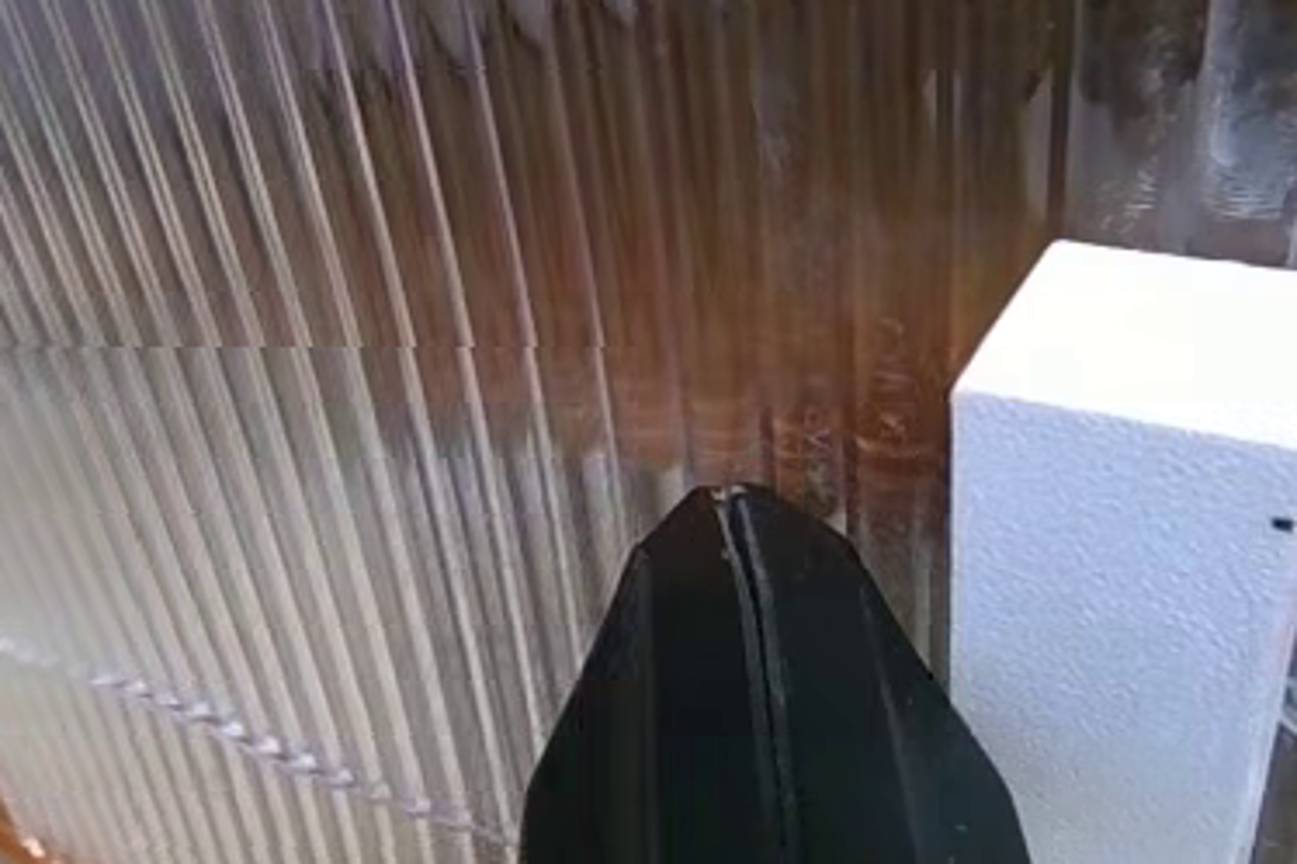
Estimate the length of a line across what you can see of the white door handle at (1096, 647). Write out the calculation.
Actual size ≈ 2.1 cm
Endpoints: (951, 618), (1284, 685)
Size in the image = √((1284 - 951)² + (685 - 618)²) = 340 px
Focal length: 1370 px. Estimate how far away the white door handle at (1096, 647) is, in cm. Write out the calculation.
Depth = focal length · actual size / size in the image = 1370 · 2.1 / 340 = 8.5 cm
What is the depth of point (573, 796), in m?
0.079
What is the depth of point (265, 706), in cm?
23.7
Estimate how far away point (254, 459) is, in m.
0.199
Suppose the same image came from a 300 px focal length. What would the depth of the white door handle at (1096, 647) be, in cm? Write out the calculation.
Depth = focal length · actual size / size in the image = 300 · 2.1 / 340 = 1.9 cm
